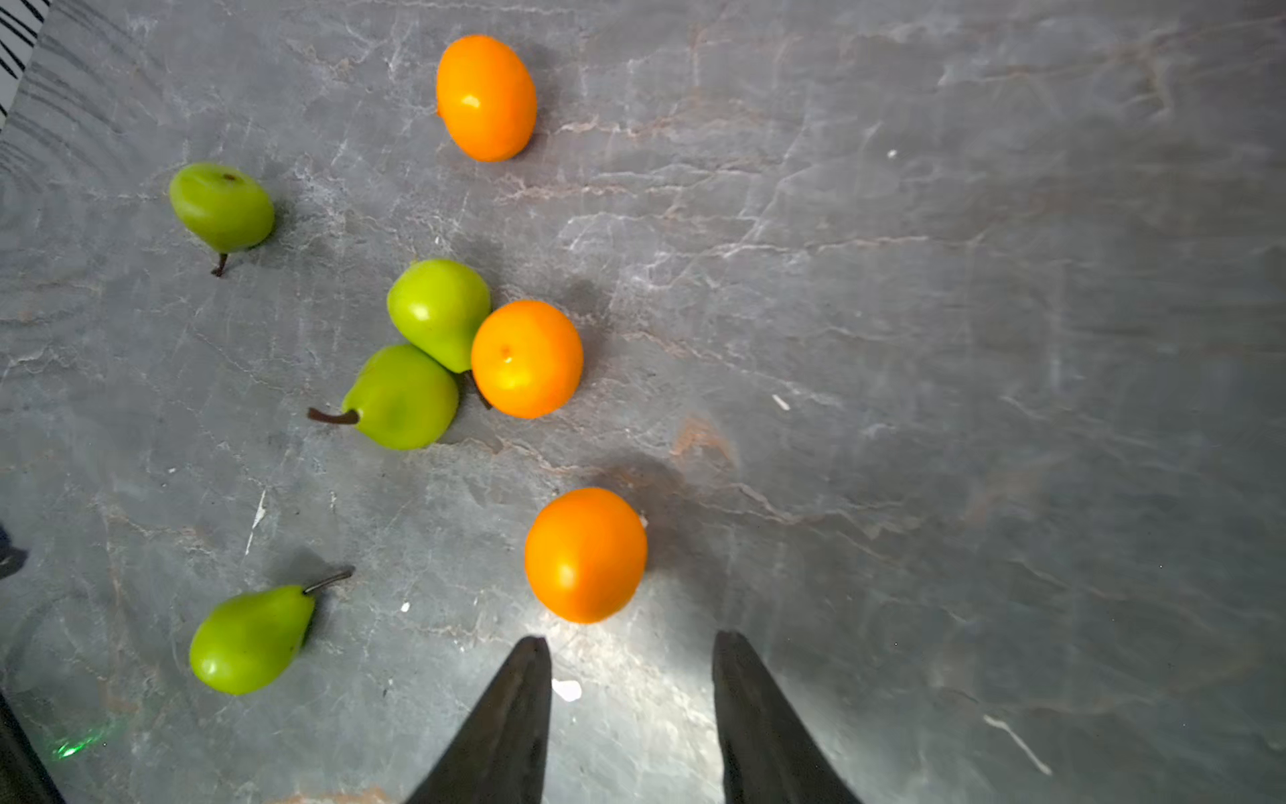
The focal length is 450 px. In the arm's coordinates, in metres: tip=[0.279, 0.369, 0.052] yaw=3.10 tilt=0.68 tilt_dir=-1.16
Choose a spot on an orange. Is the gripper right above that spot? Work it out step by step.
Orange: pixel (587, 540)
Where the gripper would land: (670, 600)
Gap right in the image ≈ -0.015 m
Gap up in the image ≈ 0.019 m
Image right, in the arm's axes = (cos(yaw), sin(yaw)) = (cos(3.10), sin(3.10)) = (-0.999, 0.042)
Image up, in the arm's axes = (-sin(yaw), cos(yaw)) = (-0.042, -0.999)
Move = gap right · image right + gap up · image up = -0.015 · (-0.999, 0.042) + 0.019 · (-0.042, -0.999) = (0.014, -0.020) m
New position = tip + move = (0.279, 0.369) + (0.014, -0.020) = (0.293, 0.349) m
Distance to move = √(0.014² + (-0.020)²) = 0.024 m
Lined up (within 0.02 m)? 0.024 ≥ 0.02, so no
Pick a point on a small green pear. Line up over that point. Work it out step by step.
Small green pear: pixel (248, 640)
Where the gripper would land: (670, 600)
Gap right in the image ≈ -0.136 m
Gap up in the image ≈ -0.017 m
Image right, in the arm's axes = (cos(yaw), sin(yaw)) = (cos(3.10), sin(3.10)) = (-0.999, 0.042)
Image up, in the arm's axes = (-sin(yaw), cos(yaw)) = (-0.042, -0.999)
Move = gap right · image right + gap up · image up = -0.136 · (-0.999, 0.042) + (-0.017) · (-0.042, -0.999) = (0.137, 0.011) m
New position = tip + move = (0.279, 0.369) + (0.137, 0.011) = (0.416, 0.380) m
Distance to move = √(0.137² + 0.011²) = 0.137 m
Lined up already (within 0.02 m)? 0.137 ≥ 0.02, so no
